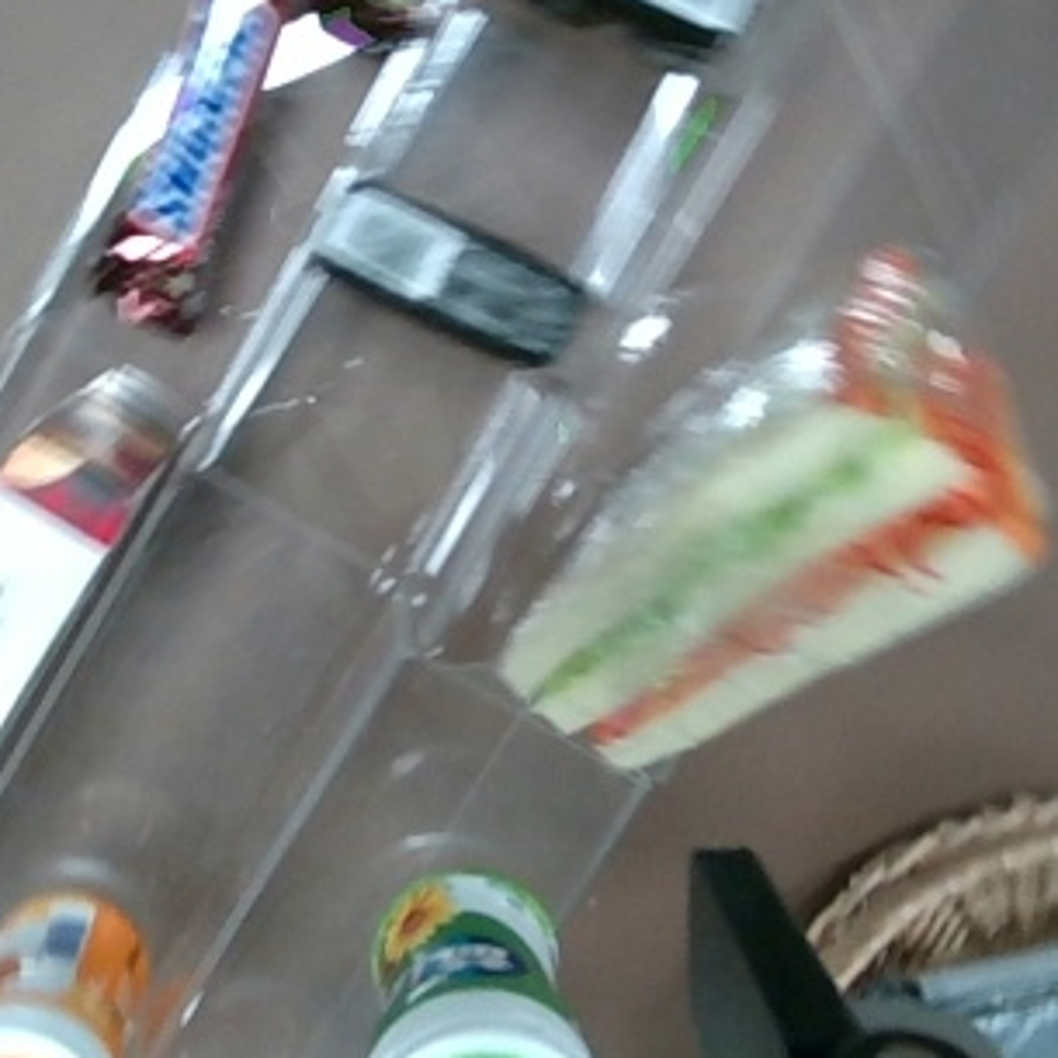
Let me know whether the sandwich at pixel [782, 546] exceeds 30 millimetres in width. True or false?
true
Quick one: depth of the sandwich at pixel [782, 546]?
I'd estimate 27.5 centimetres.
